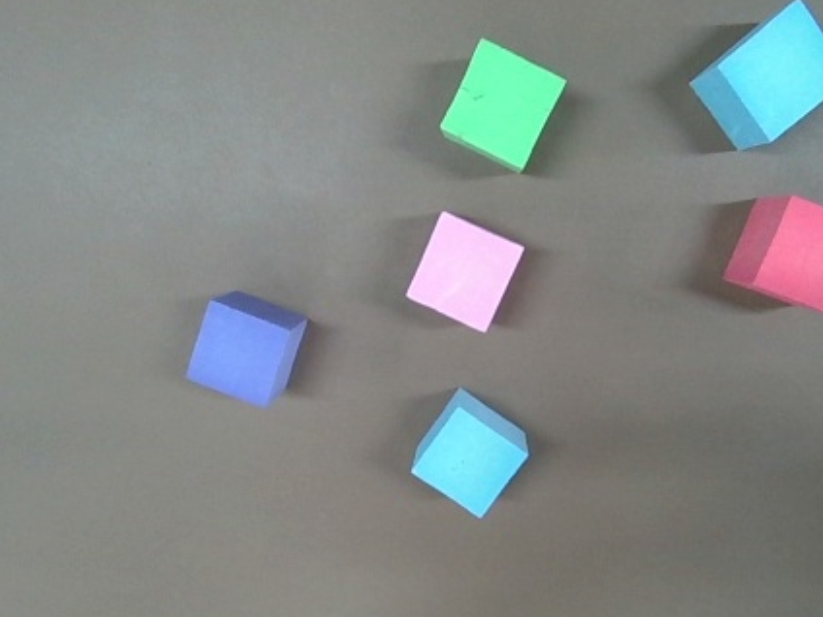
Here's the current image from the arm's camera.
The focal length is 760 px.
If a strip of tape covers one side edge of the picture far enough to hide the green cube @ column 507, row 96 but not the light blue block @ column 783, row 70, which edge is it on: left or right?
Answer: Left
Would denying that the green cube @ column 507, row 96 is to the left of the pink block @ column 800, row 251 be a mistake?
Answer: Yes
